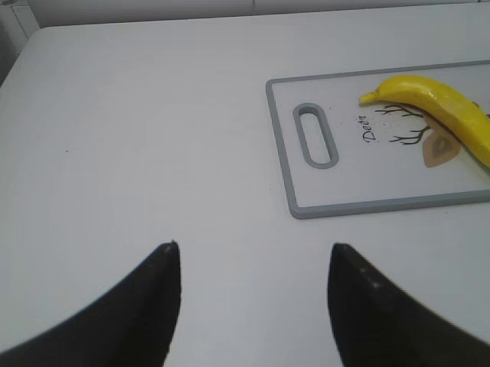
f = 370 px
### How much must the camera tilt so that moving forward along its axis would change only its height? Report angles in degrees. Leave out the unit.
38

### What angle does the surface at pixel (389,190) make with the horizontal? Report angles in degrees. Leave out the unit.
1

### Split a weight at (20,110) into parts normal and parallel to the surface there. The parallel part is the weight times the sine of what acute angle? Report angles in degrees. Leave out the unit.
0

